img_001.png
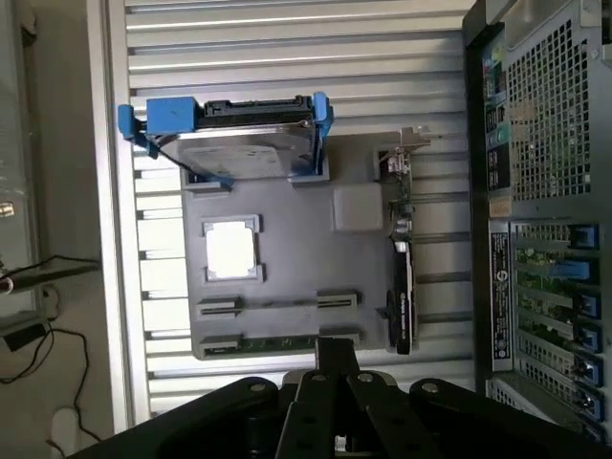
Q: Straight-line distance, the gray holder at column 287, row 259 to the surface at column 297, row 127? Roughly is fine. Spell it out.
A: One hundred sixty-seven millimetres
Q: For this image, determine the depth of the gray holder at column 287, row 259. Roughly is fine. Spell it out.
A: Three hundred sixty millimetres
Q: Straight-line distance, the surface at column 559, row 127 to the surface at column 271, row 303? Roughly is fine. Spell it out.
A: Two hundred seventy millimetres
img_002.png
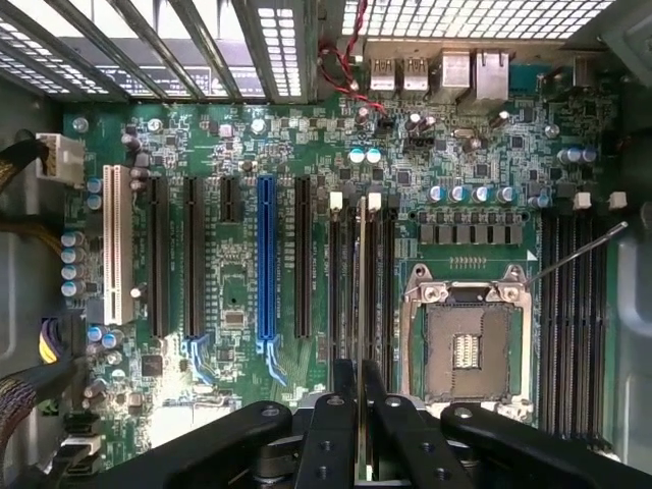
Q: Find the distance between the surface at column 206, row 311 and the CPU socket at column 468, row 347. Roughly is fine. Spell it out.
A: One hundred fifty-three millimetres
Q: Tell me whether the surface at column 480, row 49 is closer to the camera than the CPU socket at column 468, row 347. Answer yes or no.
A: Yes
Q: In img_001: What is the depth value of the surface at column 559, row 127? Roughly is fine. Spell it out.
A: Two hundred fifty millimetres
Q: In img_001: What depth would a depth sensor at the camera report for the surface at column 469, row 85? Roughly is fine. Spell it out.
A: Three hundred forty-eight millimetres
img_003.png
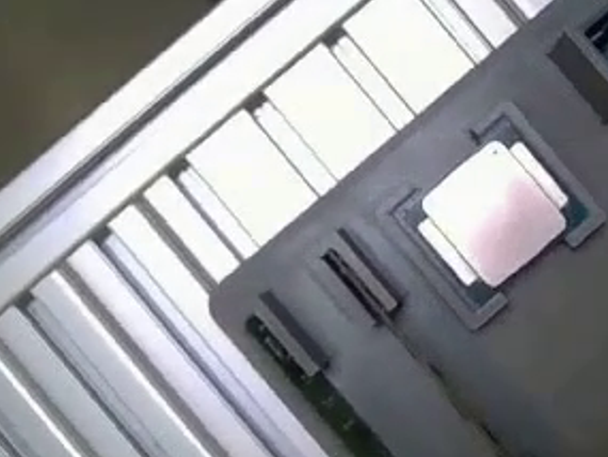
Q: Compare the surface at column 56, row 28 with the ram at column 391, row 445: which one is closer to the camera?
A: The ram at column 391, row 445
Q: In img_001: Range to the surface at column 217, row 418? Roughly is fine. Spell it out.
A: Eighty-seven millimetres
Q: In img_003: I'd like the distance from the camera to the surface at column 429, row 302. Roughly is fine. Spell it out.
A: Three hundred twelve millimetres
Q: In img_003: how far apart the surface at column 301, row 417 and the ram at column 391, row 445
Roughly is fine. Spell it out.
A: Thirty-six millimetres
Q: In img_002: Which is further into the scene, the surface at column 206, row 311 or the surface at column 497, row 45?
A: The surface at column 206, row 311
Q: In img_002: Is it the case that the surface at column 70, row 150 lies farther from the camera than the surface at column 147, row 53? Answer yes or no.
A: Yes
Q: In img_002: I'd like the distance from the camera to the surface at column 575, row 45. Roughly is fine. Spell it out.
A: One hundred ninety-eight millimetres
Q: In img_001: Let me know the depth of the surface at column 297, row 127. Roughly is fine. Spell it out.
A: Two hundred eighteen millimetres
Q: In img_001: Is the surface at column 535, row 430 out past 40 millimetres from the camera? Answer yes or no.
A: Yes
